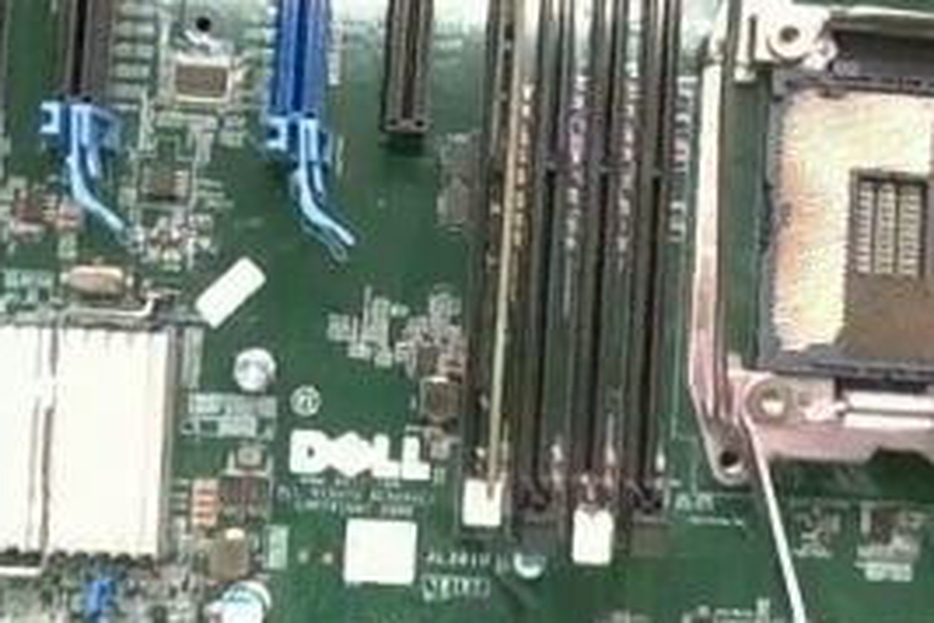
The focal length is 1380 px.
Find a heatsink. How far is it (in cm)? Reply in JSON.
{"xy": [43, 414], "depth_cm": 25.4}
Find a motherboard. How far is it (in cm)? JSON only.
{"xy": [564, 239], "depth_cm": 26.5}
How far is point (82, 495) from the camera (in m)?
0.253
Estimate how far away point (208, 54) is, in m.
0.265
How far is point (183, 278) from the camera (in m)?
0.263
